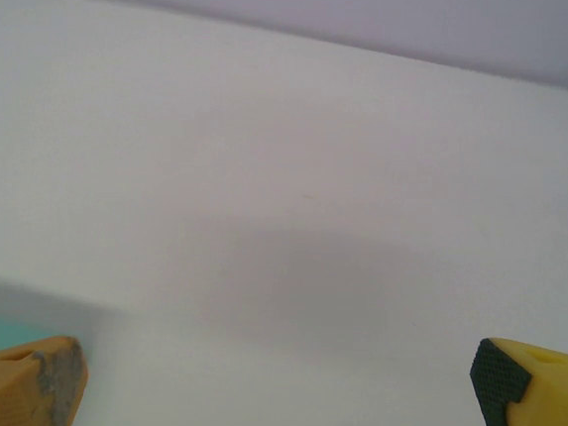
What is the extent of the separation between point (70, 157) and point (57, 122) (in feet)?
0.14

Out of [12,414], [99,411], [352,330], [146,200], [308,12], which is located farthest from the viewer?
[308,12]

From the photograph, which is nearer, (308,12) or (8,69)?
(8,69)

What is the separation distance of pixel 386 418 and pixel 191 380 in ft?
0.42

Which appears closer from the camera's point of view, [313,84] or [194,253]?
[194,253]

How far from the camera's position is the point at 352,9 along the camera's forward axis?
0.43m

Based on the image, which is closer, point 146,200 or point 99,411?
point 99,411

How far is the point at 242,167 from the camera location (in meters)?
0.34

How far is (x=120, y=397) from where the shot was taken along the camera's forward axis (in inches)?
9.10

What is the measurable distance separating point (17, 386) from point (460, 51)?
517 mm

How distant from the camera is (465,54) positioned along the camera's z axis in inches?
18.21

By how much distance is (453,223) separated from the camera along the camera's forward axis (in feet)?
1.14

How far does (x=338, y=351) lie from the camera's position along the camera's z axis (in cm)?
26.8

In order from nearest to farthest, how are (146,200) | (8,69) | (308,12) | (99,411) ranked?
(99,411), (146,200), (8,69), (308,12)

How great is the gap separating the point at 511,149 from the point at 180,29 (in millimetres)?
386

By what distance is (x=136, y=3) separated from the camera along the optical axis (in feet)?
1.47

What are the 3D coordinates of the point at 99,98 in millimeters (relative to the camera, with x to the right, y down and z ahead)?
(-174, -108, 360)

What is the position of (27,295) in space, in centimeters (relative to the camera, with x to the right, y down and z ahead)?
(-17.2, 5.6, 25.4)

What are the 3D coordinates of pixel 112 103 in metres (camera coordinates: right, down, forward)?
(-0.161, -0.103, 0.359)

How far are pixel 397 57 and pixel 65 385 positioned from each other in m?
0.48

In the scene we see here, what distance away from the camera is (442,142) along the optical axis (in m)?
0.40

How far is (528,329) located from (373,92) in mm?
272

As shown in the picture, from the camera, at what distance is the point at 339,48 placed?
1.515 feet
